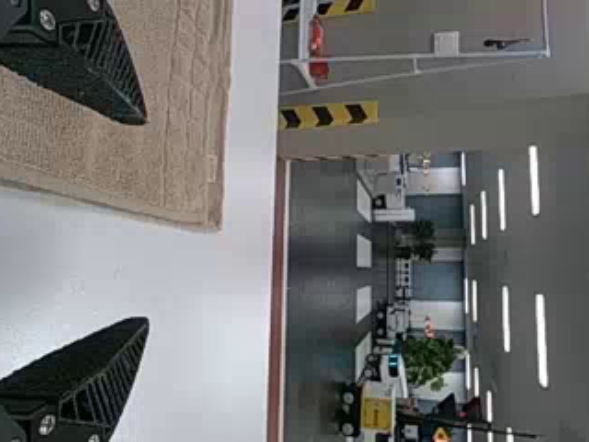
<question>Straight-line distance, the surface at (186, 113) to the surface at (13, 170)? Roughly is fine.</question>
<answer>0.2 m.</answer>
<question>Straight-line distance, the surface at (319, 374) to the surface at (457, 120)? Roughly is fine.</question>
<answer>3.0 m.</answer>
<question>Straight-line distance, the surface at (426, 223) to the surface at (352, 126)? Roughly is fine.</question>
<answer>10.6 m.</answer>
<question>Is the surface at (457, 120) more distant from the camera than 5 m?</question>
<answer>No.</answer>
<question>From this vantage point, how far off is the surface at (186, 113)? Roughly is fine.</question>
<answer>0.4 m.</answer>
